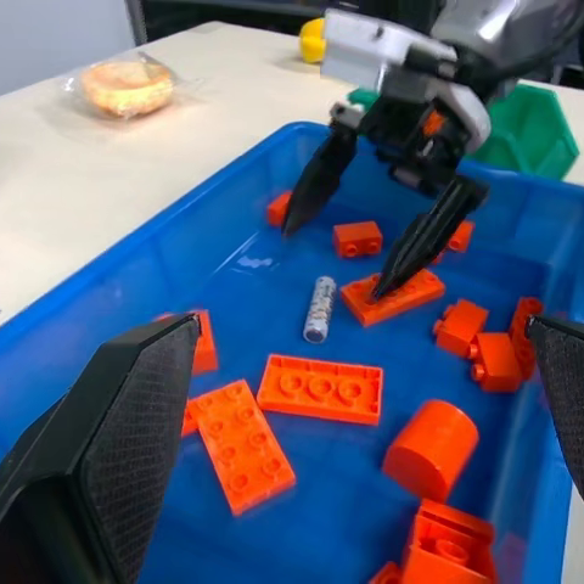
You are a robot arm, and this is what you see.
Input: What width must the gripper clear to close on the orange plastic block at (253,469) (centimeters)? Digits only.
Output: 3.0
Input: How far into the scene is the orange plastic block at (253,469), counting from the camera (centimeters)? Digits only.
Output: 21.2
